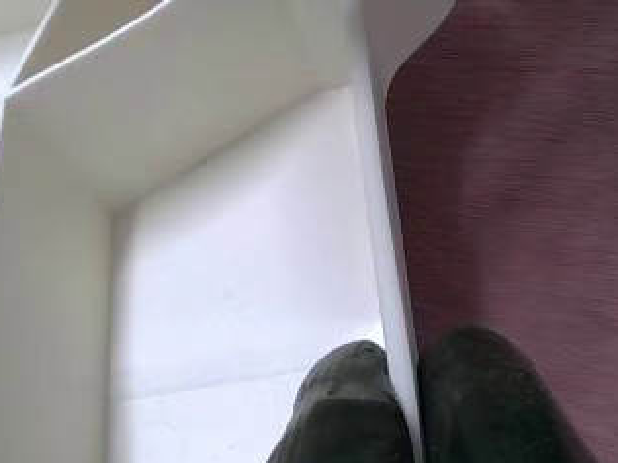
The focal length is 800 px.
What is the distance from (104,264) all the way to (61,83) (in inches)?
1.50

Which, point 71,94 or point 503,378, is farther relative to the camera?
point 71,94

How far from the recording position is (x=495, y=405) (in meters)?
0.07

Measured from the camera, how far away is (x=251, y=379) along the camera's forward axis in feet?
0.48

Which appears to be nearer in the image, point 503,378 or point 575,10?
point 503,378

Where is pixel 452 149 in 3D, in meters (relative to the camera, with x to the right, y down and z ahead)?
(0.033, -0.019, 0.186)

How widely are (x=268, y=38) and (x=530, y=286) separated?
73mm

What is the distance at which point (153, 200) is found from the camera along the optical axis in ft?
0.57

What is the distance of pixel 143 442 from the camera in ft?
0.48

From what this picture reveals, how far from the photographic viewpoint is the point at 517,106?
18.8 centimetres

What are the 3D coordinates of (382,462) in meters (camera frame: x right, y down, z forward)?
(0.006, 0.020, 0.067)

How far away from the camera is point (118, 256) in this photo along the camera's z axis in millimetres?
171

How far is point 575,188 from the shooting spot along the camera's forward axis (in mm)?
174

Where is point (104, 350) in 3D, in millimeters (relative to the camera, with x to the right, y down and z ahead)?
(-41, 24, 161)

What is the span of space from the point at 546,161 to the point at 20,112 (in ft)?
0.36

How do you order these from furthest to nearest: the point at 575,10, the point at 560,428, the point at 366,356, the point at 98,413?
the point at 575,10 > the point at 98,413 > the point at 366,356 > the point at 560,428

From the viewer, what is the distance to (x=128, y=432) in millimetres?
150

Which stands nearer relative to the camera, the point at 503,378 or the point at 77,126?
the point at 503,378

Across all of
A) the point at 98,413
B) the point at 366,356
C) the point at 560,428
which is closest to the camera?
the point at 560,428

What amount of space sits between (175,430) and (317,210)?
0.166 feet

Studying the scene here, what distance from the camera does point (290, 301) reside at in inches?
5.96

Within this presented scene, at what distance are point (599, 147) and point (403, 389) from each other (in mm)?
118
